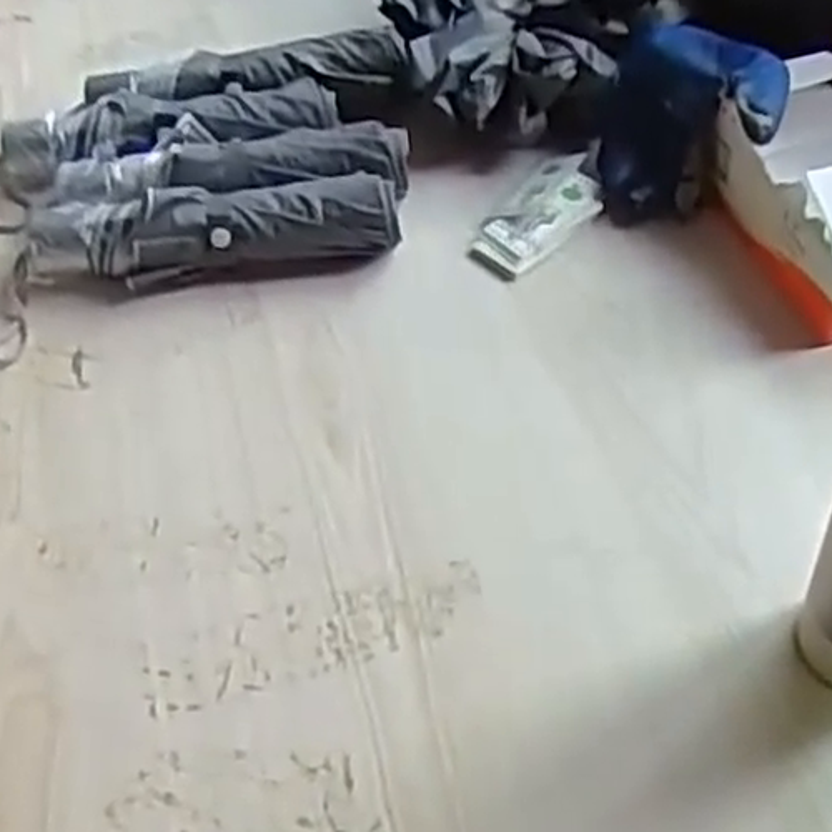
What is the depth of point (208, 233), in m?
0.755
